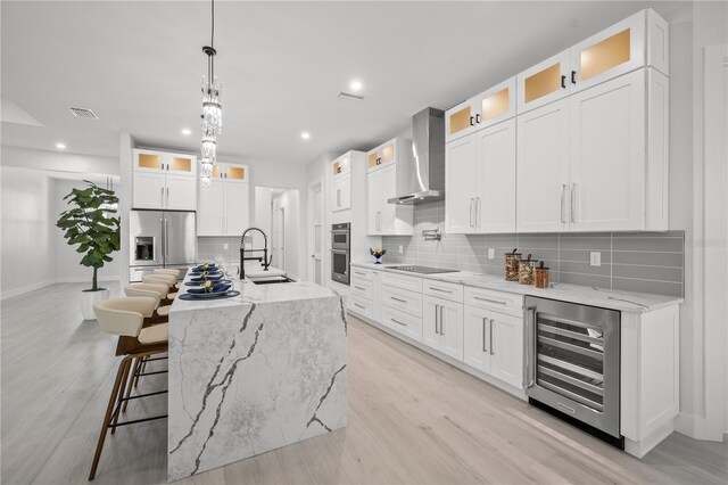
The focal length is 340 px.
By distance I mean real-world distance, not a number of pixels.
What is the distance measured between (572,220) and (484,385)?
1.55m

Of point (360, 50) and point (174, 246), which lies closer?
point (360, 50)

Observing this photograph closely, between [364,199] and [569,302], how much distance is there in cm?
365

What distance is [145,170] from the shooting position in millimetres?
5395

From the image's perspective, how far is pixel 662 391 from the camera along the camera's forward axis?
2.06m

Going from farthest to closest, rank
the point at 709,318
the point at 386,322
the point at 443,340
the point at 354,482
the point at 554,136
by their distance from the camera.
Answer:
the point at 386,322 > the point at 443,340 > the point at 554,136 > the point at 709,318 > the point at 354,482

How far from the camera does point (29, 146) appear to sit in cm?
595

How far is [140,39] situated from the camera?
107 inches

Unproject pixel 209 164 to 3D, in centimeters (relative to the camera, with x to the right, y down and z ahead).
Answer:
(-142, -72, 310)

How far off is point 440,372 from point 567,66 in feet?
9.00

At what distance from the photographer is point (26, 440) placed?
204 centimetres

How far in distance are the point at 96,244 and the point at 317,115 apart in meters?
3.92

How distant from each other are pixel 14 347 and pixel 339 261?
160 inches

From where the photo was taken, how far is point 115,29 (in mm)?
2590

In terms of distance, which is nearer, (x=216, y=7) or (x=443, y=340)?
(x=216, y=7)

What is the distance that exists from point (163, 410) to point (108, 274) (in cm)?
944

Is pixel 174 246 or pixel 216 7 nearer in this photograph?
pixel 216 7

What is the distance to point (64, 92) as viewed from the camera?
3.72m

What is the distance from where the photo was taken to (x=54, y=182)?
858 centimetres

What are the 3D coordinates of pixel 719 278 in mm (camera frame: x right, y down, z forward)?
(2178, 220, 2055)

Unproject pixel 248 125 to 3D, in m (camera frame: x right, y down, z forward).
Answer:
(-1.64, -1.66, 4.77)

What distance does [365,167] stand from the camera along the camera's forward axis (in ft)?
17.8

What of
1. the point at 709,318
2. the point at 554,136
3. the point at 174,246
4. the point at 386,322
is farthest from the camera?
the point at 174,246
